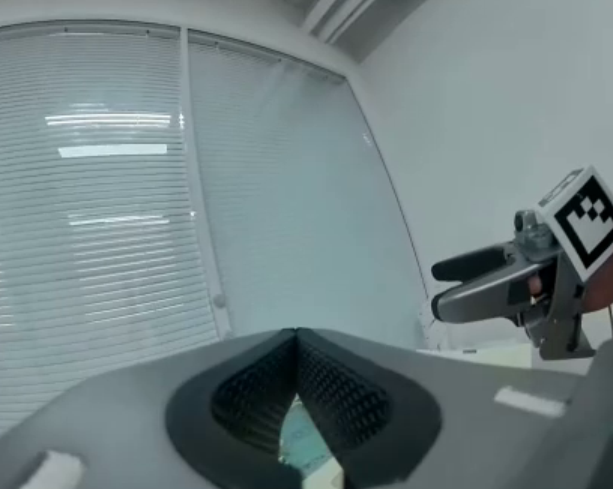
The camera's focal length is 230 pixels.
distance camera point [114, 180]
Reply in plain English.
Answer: 50.4 centimeters, roughly.
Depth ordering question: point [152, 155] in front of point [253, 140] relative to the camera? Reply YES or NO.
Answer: YES.
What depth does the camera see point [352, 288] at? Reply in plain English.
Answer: Approximately 93.2 centimeters.
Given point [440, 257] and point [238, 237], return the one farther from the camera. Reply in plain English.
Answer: Point [440, 257], by depth.
